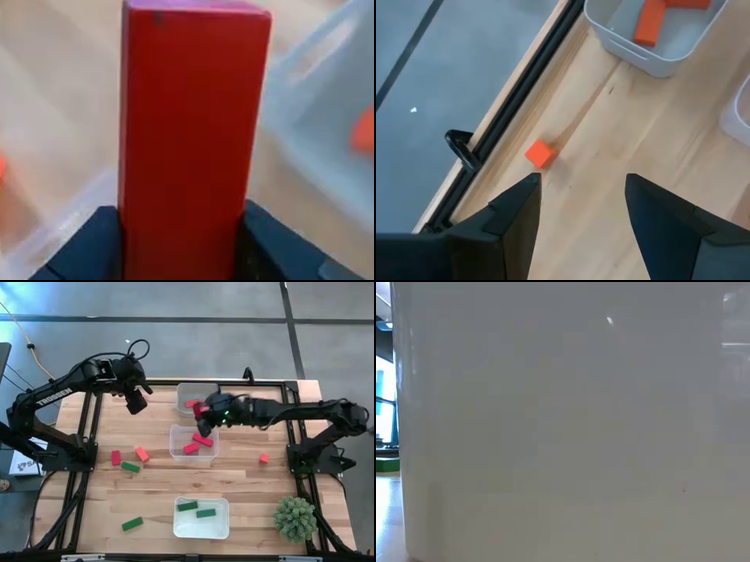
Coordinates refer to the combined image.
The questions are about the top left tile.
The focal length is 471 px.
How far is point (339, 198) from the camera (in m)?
0.31
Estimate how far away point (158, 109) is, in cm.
8.5
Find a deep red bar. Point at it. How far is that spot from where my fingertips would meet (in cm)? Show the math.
Where the fingertips would meet: at (171, 223), depth ≈ 10.9 cm
Deep red bar: at (190, 128), depth ≈ 8.6 cm
Forward = object depth − fingertip depth = 8.6 − 10.9 = -2.3 cm
Right of the fingertips ≈ 0.1 cm
Down from the fingertips ≈ -2.1 cm
Straight-line distance = √(forward² + right² + down²) = √((-2.3)² + 0.1² + (-2.1)²) = 3.1 cm
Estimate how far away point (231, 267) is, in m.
0.09
